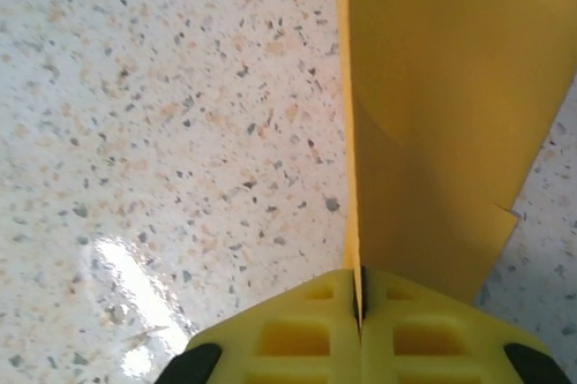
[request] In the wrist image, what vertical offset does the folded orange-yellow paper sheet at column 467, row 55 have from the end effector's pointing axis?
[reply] 3.6 cm up
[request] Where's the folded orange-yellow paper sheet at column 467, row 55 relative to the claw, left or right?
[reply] Right
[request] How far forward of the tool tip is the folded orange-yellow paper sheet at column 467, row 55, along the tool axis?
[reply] 5.0 cm
